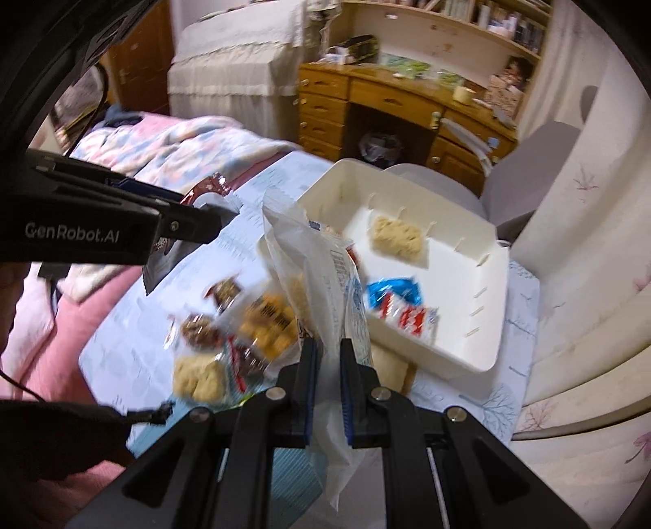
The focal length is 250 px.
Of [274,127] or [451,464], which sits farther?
[274,127]

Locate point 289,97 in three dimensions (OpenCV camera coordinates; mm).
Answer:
(-226, -1107, 1200)

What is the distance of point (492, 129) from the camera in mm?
725

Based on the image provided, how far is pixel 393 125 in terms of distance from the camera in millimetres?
1365

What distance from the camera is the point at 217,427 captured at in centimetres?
6.5

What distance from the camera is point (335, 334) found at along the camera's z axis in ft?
0.358

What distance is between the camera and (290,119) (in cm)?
133.3

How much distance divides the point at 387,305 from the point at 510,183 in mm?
593

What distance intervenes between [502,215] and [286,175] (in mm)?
533

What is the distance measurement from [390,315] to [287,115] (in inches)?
58.62

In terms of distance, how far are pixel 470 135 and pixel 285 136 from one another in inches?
44.82

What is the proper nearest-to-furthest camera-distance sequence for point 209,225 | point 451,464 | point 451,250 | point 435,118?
1. point 451,464
2. point 209,225
3. point 451,250
4. point 435,118

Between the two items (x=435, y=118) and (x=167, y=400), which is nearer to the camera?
(x=167, y=400)

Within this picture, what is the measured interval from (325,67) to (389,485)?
4.799 ft

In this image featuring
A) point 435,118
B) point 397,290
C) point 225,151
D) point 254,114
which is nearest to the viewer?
point 397,290

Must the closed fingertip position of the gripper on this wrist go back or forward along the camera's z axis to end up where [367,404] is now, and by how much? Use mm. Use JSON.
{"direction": "back", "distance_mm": 53}

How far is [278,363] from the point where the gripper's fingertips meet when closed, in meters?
0.148

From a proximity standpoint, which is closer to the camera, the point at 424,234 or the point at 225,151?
the point at 424,234

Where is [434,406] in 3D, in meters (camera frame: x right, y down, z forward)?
(0.140, 0.164, 0.273)

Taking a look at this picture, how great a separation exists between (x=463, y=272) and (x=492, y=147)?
830 millimetres

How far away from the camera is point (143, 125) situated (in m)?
1.001

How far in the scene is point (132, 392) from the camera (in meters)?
0.249

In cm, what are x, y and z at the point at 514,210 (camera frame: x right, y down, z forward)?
(44.5, -16.5, 45.3)

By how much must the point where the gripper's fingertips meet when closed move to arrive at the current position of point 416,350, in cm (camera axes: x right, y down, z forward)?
(9.8, 4.1, 12.4)

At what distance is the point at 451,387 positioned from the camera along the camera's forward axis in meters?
0.285

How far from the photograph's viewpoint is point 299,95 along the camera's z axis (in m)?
1.143

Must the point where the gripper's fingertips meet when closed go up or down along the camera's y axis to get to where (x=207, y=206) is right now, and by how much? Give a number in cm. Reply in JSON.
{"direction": "up", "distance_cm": 7.9}
